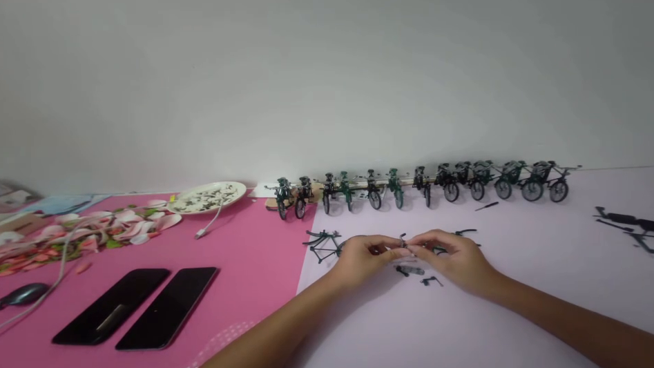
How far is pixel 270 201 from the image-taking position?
2.210 ft

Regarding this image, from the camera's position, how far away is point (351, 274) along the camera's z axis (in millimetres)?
283

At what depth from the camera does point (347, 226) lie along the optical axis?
0.494 m

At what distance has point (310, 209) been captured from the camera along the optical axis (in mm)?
588

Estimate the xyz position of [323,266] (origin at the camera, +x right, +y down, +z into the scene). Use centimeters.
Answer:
(-0.7, 20.8, 39.0)

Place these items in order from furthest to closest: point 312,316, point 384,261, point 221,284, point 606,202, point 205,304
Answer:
point 606,202 → point 221,284 → point 205,304 → point 384,261 → point 312,316

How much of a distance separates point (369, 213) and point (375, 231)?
0.084m

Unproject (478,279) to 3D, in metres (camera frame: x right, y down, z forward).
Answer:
(0.211, 0.175, 0.258)

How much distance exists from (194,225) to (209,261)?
19.1cm

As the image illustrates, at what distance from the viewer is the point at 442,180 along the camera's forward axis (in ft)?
1.939

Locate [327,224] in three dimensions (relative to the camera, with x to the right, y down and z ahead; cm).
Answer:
(0.1, 12.9, 51.6)

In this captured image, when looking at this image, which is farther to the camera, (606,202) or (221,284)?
(606,202)

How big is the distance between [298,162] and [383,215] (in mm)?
618

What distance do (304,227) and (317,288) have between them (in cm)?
25.8

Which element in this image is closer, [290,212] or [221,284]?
[221,284]

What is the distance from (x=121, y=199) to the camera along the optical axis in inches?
33.33

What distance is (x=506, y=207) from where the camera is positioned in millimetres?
478

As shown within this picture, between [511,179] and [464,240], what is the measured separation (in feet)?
1.421

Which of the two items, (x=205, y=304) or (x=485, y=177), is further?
(x=485, y=177)

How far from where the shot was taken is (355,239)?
32.6cm

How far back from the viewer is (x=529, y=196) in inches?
19.29

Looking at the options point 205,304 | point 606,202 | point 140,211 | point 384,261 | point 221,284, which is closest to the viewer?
point 384,261

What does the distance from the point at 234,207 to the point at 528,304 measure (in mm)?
704
